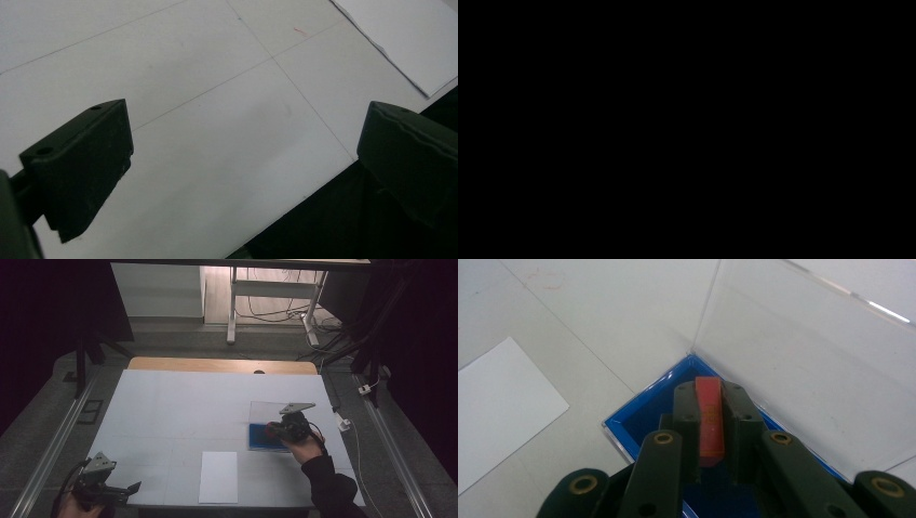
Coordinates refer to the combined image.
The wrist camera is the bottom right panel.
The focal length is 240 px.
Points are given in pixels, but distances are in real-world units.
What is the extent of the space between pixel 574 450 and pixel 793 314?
21.5 centimetres

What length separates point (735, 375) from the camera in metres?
0.19

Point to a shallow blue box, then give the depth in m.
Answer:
(642, 413), 0.160 m

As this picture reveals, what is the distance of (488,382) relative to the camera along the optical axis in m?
0.20

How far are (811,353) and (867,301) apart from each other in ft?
0.29

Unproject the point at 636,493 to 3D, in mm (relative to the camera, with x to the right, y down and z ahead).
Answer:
(-11, 23, 51)

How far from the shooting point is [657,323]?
0.718ft

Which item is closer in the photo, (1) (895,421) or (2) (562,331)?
(1) (895,421)

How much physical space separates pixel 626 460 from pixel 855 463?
0.15 meters

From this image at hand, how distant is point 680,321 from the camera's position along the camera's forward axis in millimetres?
218

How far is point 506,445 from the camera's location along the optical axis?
17.1 centimetres

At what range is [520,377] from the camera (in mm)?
198

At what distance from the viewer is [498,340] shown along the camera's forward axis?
221mm

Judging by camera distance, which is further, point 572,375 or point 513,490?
point 572,375

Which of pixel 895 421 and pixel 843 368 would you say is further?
pixel 843 368

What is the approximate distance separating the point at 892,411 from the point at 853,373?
0.121 ft

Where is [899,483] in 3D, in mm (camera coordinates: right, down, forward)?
(51, 23, 55)

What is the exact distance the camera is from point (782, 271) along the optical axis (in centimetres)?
24.3
